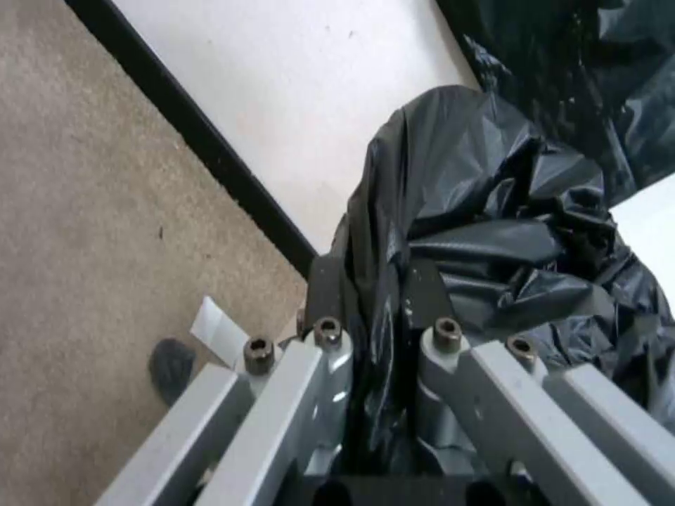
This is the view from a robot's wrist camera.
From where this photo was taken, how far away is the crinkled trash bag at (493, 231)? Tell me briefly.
That's 0.141 m.
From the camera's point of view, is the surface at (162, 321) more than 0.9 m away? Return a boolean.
False
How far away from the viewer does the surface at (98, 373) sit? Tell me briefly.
Maybe 0.357 m.
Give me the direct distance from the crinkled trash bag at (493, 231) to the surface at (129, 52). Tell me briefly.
Roughly 0.563 m in a straight line.
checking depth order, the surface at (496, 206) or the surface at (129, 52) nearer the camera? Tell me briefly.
The surface at (496, 206) is nearer.
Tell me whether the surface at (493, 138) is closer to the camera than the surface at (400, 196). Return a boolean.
False
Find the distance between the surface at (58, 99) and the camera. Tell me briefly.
Roughly 0.430 m from the viewpoint.
